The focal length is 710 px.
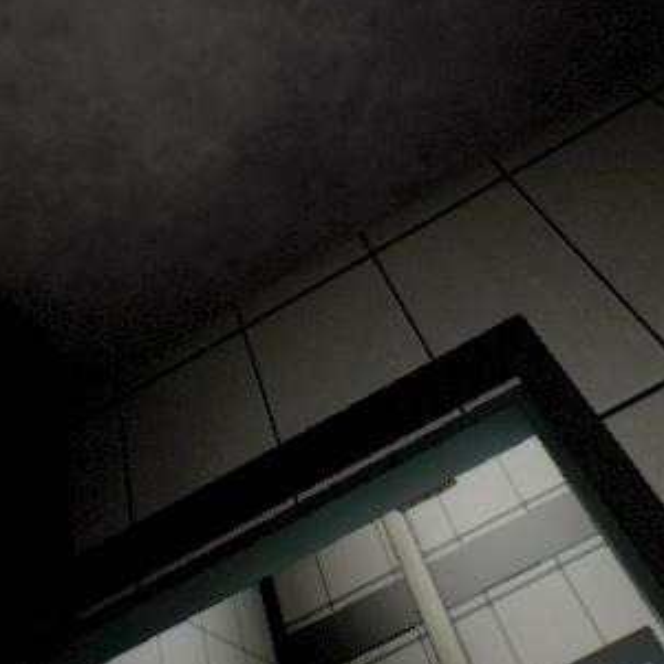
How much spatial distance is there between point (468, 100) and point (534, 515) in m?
3.47

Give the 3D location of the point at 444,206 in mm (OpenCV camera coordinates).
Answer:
(354, -416, 2260)

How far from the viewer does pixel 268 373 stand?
219 cm

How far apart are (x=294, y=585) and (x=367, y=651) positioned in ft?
2.25

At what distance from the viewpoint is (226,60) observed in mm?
1747

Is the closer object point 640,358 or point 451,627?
point 640,358

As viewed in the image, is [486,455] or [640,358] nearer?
[640,358]

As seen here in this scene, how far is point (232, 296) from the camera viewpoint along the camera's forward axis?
2.37 metres

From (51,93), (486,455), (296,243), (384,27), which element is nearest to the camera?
(51,93)

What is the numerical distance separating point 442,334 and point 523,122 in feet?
2.52

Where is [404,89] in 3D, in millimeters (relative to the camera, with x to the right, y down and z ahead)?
(209, -714, 1991)

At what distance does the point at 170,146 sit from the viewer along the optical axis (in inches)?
74.0

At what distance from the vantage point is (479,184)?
7.38ft

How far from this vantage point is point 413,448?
74.0 inches

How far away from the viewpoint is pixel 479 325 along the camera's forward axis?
6.51ft

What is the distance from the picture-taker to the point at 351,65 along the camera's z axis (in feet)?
6.16

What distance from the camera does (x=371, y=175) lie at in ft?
7.16

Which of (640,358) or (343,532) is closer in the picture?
(640,358)

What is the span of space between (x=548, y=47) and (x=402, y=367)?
3.42 ft

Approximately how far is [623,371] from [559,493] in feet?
11.1

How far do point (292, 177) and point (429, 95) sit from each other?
0.47 meters

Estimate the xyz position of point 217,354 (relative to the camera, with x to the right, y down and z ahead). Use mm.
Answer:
(-381, 57, 2317)

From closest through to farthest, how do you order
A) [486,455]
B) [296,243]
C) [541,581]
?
1. [486,455]
2. [296,243]
3. [541,581]
